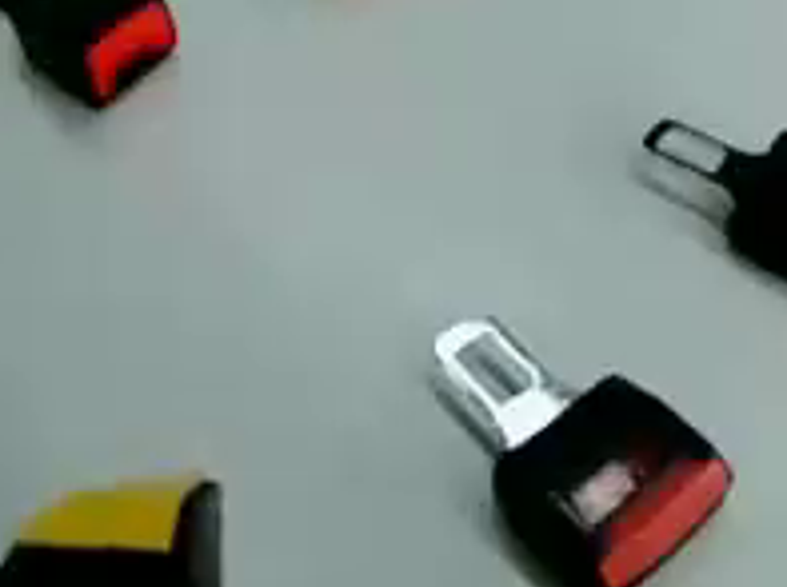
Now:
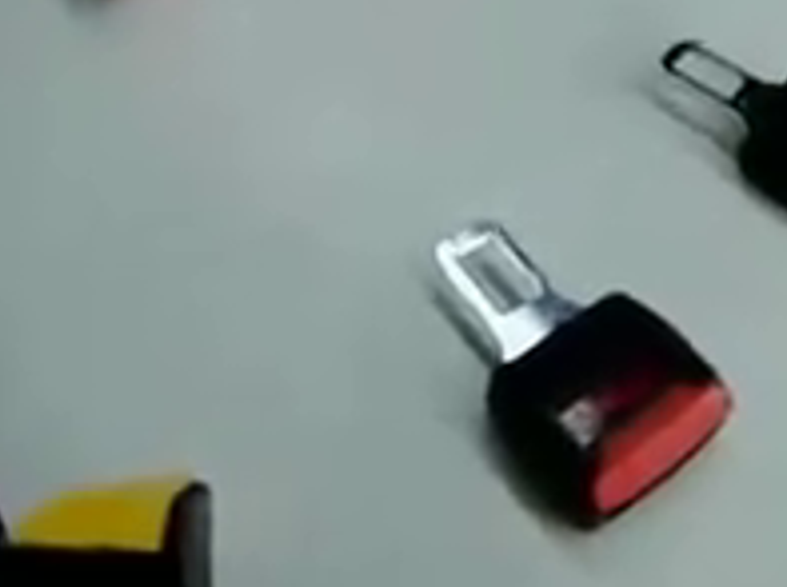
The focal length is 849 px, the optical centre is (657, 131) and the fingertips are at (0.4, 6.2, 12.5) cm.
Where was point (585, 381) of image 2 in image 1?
[587, 465]
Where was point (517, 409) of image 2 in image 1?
[522, 496]
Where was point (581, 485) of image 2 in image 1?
[589, 565]
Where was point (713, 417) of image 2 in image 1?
[714, 491]
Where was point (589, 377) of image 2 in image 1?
[590, 460]
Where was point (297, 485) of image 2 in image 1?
[312, 564]
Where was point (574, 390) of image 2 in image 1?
[577, 474]
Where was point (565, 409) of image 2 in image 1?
[569, 493]
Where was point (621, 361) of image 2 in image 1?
[620, 443]
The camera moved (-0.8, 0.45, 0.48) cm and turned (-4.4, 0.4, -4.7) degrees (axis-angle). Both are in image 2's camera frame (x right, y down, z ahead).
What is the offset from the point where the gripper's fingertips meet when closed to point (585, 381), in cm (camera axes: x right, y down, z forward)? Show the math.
Same point in image 1: (587, 465)
Lens distortion: too large to triangulate
Estimated depth ≈ 19.7 cm
Right of the camera ≈ -1.7 cm
Down from the camera ≈ 6.0 cm
From the fingertips = (right, down, depth) − fingertips = (-1.7, 6.0, 19.7) − (0.4, 6.2, 12.5) = (-2.1, -0.2, 7.2) cm
Would closing now pinch that exact spot? no
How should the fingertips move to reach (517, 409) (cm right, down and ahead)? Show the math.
Same point in image 1: (522, 496)
Lens distortion: too large to triangulate
Estimated depth ≈ 19.5 cm
Right of the camera ≈ -3.4 cm
Down from the camera ≈ 6.7 cm
From the fingertips = (right, down, depth) − fingertips = (-3.4, 6.7, 19.5) − (0.4, 6.2, 12.5) = (-3.8, 0.5, 7.0) cm
Would closing now pinch that exact spot? no
